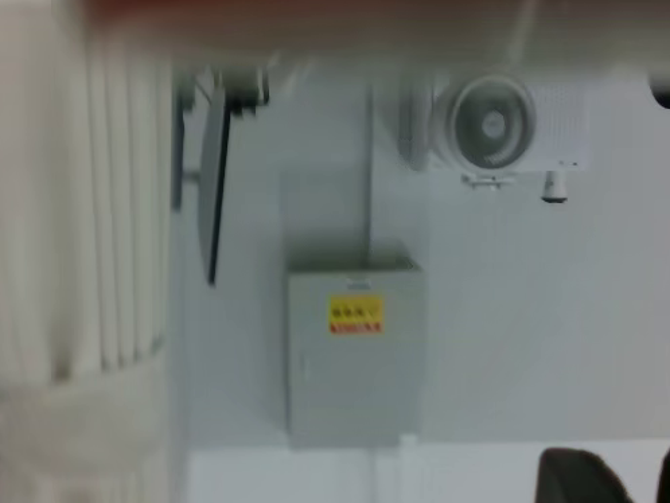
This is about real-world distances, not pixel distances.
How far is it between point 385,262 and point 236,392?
2.513 ft

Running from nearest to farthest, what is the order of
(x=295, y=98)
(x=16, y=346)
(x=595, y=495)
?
(x=595, y=495), (x=16, y=346), (x=295, y=98)

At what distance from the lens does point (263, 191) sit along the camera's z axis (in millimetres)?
3062

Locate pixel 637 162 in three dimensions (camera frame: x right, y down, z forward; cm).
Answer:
(113.0, -33.4, 316.0)

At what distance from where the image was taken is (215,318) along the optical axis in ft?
10.187

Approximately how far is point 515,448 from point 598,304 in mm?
654

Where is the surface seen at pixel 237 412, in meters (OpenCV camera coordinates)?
(-0.380, 0.629, 3.160)

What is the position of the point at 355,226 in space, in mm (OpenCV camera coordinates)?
(79, -94, 3110)

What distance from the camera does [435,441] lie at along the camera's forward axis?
3.245m

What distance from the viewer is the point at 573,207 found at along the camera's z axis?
10.386 feet

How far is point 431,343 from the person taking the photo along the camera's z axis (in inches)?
125.59

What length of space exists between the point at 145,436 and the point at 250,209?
2.354 m

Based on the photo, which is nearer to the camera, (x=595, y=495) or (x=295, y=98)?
(x=595, y=495)

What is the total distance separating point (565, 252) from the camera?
125.53 inches

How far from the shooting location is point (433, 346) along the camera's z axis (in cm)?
319.4

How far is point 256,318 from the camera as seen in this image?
3.118 meters

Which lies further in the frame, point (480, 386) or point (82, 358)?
point (480, 386)

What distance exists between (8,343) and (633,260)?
290.6cm

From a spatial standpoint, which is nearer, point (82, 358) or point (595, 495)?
point (595, 495)

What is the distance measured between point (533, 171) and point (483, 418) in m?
0.988

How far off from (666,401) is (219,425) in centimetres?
177.2

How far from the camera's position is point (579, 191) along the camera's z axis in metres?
3.159

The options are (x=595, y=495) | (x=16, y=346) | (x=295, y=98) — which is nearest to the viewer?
(x=595, y=495)
